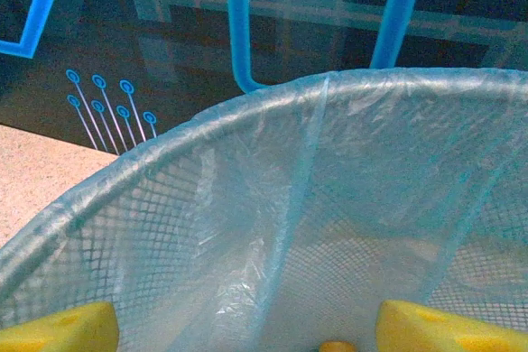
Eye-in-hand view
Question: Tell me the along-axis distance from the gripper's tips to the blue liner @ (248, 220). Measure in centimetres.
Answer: 4.8cm

